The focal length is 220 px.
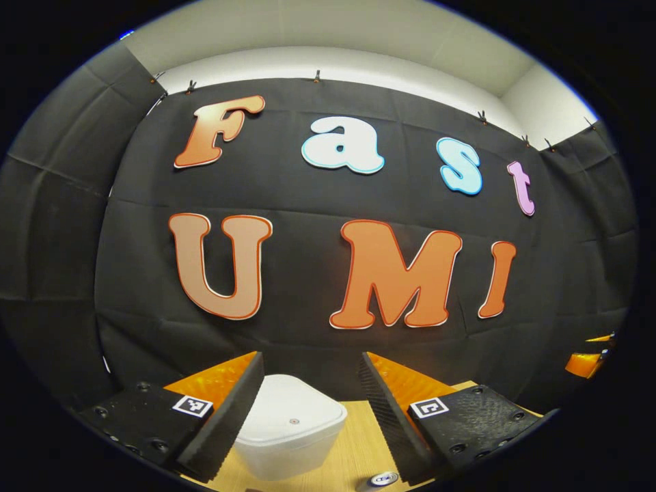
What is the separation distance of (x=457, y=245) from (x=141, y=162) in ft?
3.857

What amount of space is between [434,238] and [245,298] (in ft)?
1.933

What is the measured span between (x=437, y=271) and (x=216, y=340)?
2.414ft

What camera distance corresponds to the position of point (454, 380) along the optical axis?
62.5 cm

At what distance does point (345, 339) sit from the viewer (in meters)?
0.590

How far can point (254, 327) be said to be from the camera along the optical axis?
22.65 inches

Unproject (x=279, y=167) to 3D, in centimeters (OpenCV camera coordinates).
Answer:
(-14.4, -27.1, 61.3)

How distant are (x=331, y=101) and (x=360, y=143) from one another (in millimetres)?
265

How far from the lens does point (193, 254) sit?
561 millimetres

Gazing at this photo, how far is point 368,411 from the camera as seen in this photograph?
574 millimetres

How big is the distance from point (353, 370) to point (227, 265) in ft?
1.789

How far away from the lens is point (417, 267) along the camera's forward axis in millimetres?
604

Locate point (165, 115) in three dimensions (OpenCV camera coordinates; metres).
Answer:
(-0.706, -0.677, 0.598)

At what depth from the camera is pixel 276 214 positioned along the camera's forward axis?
59.2 centimetres

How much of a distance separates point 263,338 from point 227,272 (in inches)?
9.81

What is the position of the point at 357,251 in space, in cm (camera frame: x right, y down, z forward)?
(8.2, 1.6, 59.5)

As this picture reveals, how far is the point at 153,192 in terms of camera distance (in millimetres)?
560

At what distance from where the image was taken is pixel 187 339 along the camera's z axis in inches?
21.55
